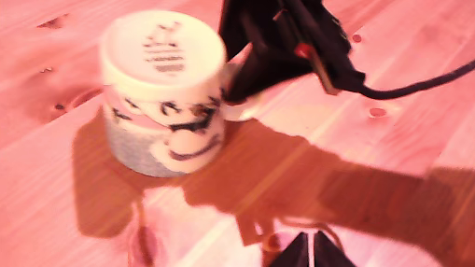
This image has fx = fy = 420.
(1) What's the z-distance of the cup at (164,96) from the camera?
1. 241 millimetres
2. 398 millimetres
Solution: 1
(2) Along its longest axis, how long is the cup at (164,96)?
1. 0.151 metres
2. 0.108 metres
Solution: 2
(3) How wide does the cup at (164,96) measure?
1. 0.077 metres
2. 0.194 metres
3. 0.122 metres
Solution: 1
